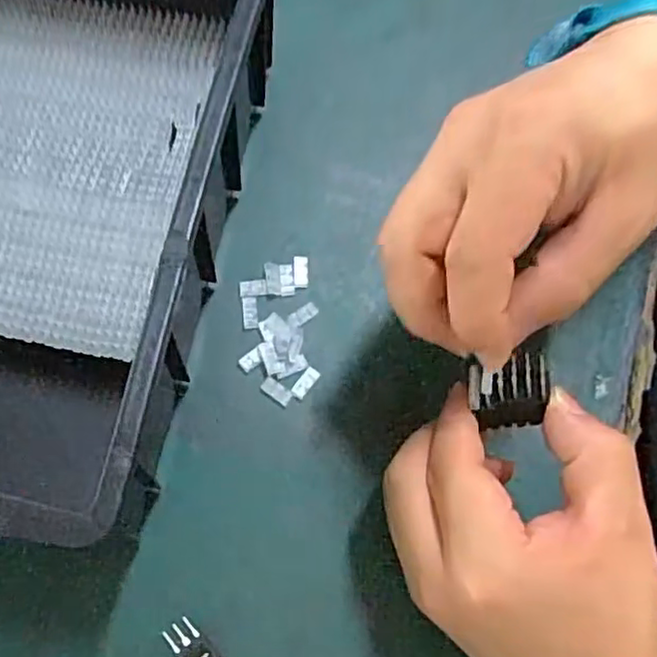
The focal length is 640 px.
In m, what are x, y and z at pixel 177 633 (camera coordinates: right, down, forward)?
(-0.067, 0.135, 0.256)

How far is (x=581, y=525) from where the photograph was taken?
22.3 centimetres

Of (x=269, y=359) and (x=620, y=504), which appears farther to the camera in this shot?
(x=269, y=359)

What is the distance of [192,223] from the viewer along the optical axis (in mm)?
246

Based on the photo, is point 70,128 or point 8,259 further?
point 70,128

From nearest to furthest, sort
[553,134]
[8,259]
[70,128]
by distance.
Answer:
[553,134] → [8,259] → [70,128]

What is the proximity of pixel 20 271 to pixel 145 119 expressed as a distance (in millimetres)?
100

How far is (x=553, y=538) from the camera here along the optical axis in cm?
21.7

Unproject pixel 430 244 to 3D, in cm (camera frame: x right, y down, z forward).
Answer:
(3.3, -2.5, 23.9)

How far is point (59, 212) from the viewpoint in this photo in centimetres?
30.6

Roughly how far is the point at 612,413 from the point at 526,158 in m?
0.154

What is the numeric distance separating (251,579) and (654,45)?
24.8cm

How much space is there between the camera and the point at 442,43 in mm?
1144

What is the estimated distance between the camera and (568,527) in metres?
0.222

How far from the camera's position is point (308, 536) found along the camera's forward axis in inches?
11.17

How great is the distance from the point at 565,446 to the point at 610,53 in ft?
0.445

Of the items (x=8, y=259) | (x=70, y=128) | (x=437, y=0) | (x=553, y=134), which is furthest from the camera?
(x=437, y=0)

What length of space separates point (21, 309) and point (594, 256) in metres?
0.233

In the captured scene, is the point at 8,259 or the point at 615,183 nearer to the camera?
the point at 615,183

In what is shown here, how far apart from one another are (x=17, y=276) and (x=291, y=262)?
133mm

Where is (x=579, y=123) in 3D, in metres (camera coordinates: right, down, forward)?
(0.073, -0.058, 0.223)

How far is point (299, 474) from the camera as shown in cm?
29.5

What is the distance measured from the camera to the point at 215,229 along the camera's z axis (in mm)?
342
